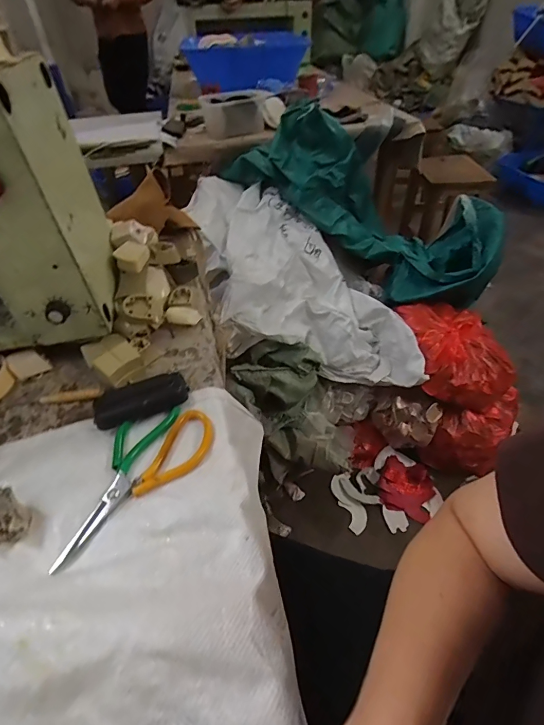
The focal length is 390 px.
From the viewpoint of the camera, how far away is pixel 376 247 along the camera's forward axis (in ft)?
4.05

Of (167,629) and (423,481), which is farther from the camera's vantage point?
(423,481)

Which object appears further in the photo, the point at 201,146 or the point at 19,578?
the point at 201,146

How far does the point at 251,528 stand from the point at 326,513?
2.646 feet

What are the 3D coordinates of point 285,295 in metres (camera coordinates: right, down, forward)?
(0.037, -0.182, 1.070)

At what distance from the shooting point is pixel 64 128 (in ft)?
1.58

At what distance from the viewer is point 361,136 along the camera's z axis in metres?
1.25

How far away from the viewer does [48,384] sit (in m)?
0.52

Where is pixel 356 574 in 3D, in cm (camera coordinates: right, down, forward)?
(10.6, 26.7, 49.3)

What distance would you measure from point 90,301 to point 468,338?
0.99m

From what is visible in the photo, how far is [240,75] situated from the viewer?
4.834 feet

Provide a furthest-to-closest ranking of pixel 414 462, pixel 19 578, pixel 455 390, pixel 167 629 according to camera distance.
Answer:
pixel 414 462 → pixel 455 390 → pixel 19 578 → pixel 167 629

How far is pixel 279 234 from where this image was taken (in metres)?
1.06

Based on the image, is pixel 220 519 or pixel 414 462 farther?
pixel 414 462

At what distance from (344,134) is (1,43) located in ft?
2.89

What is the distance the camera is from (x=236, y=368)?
860 millimetres

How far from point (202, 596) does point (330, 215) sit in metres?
1.11

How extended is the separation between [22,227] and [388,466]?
1.06 meters

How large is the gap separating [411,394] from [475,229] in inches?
20.15

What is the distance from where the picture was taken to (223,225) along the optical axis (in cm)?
105.5

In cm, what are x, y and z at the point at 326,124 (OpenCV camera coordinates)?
(14.5, -63.0, 103.6)

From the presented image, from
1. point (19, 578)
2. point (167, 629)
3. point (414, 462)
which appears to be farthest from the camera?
point (414, 462)

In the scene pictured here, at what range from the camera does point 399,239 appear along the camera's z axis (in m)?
1.30
